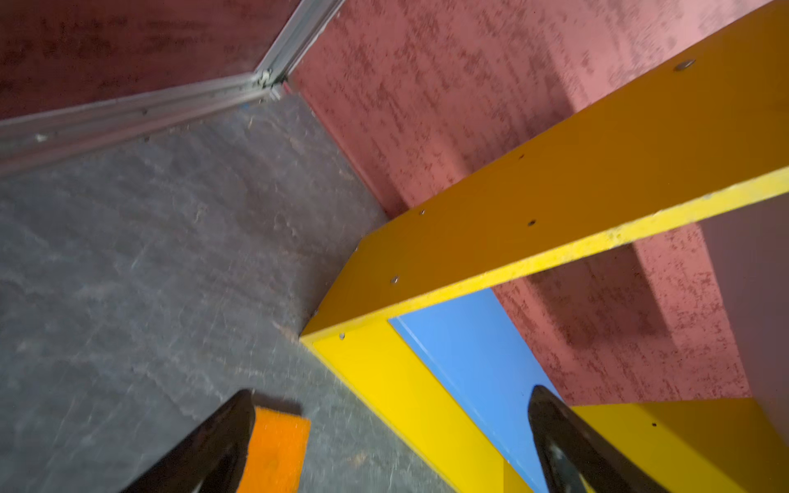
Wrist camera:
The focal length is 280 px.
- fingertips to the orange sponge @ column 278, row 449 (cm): 23
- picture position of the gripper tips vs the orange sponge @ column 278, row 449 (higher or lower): higher
